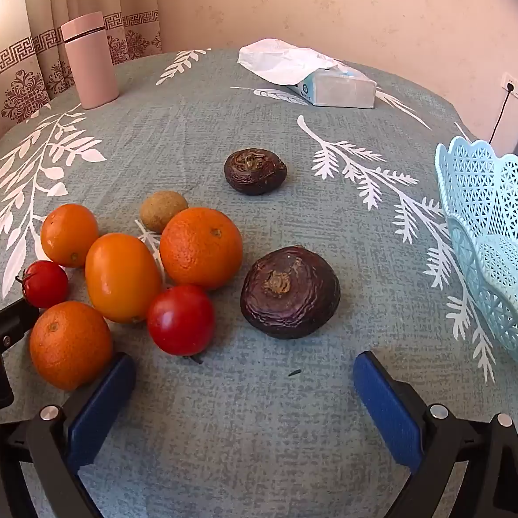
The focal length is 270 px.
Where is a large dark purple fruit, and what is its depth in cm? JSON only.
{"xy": [289, 292], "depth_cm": 10.5}
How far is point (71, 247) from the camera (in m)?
0.125
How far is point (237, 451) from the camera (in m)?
0.089
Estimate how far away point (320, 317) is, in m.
0.100
